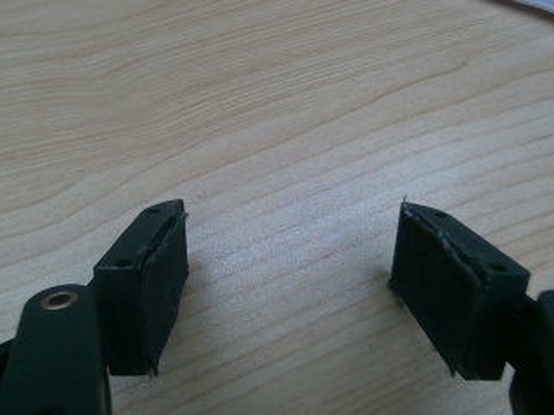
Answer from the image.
depth check: pixel [234, 56] beyond pixel [116, 248]? Yes or no?
Answer:
yes
Work out which of pixel [307, 357] and pixel [206, 89] is closer to the camera.
Answer:
pixel [307, 357]
Find the real distance, not the image one, between pixel [16, 66] and pixel [307, 357].
Answer:
roughly 15.5cm
For pixel [16, 66] and pixel [35, 158], how much farther from the camera is the first?
Answer:
roughly 2.2cm
i need the depth for pixel [262, 95]
Answer:
roughly 14.3cm
Could you work out the distance between pixel [116, 248] and pixel [234, 56]?
Answer:
roughly 11.1cm
I need the actual distance from pixel [262, 95] to pixel [206, 89], not the on-screen one.
Answer:
roughly 2.2cm
